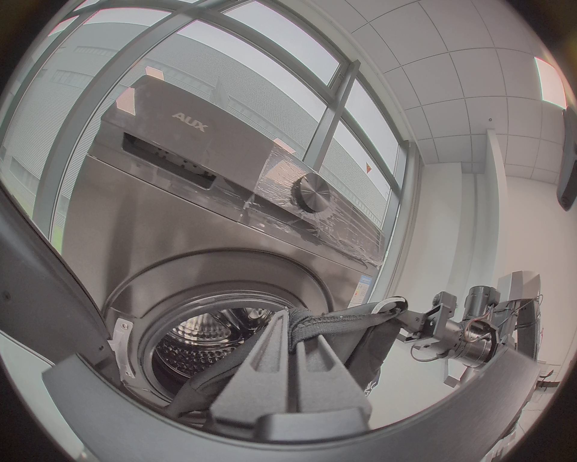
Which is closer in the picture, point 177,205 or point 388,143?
point 177,205

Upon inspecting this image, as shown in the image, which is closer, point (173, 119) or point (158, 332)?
point (173, 119)

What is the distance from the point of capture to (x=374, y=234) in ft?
1.134

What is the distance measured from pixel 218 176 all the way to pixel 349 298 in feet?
1.161

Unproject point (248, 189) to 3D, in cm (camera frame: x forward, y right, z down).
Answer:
(17.4, -4.7, -4.8)

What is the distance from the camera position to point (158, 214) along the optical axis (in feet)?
0.453

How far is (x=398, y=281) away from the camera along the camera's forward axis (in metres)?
1.892

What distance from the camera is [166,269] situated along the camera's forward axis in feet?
0.504

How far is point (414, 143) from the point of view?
71.85 inches

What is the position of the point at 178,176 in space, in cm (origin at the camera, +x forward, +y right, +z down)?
(14.2, -11.9, -5.8)

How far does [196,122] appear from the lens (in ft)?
0.453

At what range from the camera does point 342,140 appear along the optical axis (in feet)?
4.291

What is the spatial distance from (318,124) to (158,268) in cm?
145.9

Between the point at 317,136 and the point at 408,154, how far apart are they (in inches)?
72.79

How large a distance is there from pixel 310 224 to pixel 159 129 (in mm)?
224

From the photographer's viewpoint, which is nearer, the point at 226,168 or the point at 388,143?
the point at 226,168

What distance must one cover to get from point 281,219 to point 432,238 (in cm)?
259.7

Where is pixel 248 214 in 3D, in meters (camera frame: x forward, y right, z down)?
(0.187, -0.049, -0.020)

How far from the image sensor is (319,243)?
25.2 cm

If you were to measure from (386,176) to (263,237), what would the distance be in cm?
219.3

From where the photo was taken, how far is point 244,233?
19.0 centimetres

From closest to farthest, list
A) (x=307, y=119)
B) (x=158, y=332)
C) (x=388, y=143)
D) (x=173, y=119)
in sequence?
1. (x=173, y=119)
2. (x=158, y=332)
3. (x=307, y=119)
4. (x=388, y=143)

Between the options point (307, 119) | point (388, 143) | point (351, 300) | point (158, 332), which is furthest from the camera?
point (388, 143)
